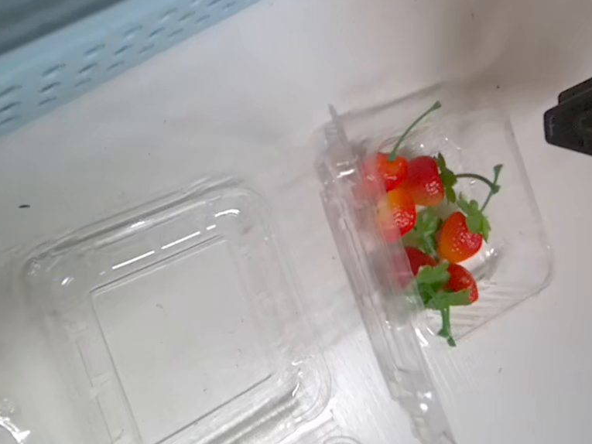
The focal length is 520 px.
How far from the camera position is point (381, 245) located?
27.7 cm

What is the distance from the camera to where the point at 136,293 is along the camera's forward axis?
8.44 inches

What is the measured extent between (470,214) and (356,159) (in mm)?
72

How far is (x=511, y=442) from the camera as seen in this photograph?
0.989ft

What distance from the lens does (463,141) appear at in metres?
0.316

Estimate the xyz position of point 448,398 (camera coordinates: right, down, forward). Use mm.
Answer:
(80, 88, 285)

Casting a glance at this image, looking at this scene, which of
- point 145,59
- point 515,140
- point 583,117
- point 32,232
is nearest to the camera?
point 32,232

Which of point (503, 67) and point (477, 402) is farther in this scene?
point (503, 67)

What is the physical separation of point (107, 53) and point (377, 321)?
0.175 meters

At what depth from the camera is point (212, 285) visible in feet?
0.756

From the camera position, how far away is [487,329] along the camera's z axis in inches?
12.01

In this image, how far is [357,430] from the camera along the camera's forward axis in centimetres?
25.6

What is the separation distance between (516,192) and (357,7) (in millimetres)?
145

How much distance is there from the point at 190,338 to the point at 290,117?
0.112m

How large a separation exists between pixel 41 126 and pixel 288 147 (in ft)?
0.372

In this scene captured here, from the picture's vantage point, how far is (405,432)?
269 millimetres

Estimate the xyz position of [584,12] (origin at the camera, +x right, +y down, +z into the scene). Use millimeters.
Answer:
(209, -143, 390)

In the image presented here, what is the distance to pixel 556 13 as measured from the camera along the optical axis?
37.5cm

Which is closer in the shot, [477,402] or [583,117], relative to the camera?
[583,117]

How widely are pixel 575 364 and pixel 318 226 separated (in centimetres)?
19.5

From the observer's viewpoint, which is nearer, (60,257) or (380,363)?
(60,257)

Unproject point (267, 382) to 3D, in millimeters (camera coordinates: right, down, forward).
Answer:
(-14, 68, 237)

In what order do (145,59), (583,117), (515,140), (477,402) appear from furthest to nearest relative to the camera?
(515,140)
(477,402)
(583,117)
(145,59)
